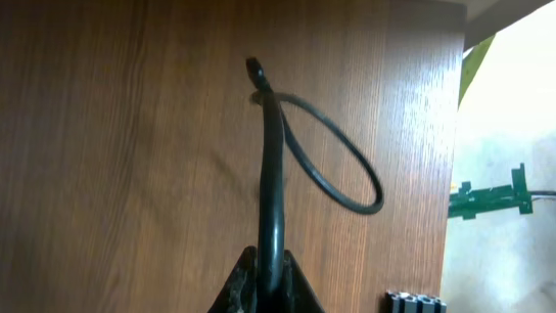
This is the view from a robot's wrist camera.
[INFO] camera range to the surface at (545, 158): 128 centimeters
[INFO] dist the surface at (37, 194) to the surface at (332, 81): 39 centimeters
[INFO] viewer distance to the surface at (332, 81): 40 centimeters
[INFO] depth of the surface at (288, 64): 40 centimeters
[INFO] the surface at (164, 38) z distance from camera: 40 centimeters
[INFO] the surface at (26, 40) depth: 40 centimeters
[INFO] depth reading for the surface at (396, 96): 40 centimeters
